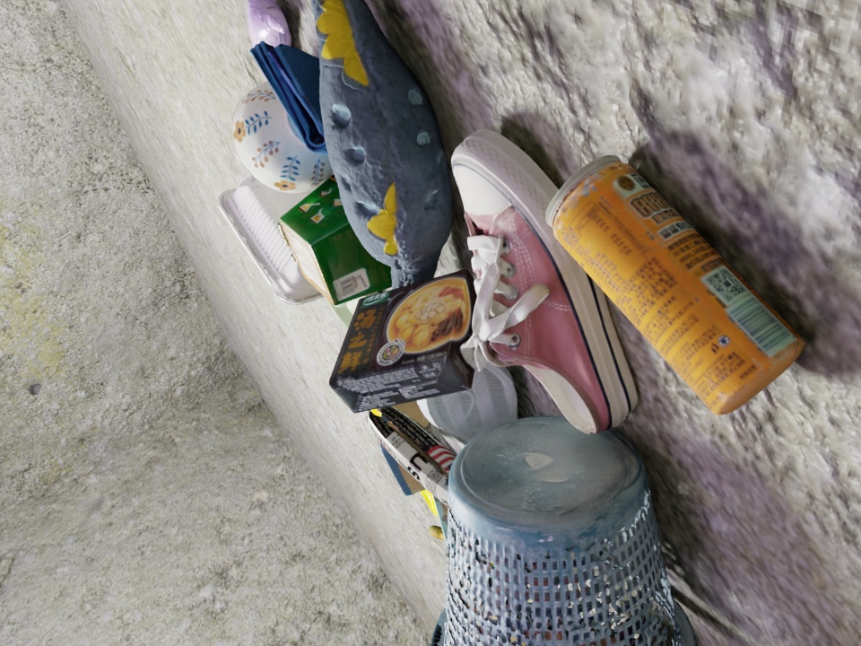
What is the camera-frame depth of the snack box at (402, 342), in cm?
69.4
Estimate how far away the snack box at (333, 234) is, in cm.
84.6
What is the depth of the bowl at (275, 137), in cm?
81.0
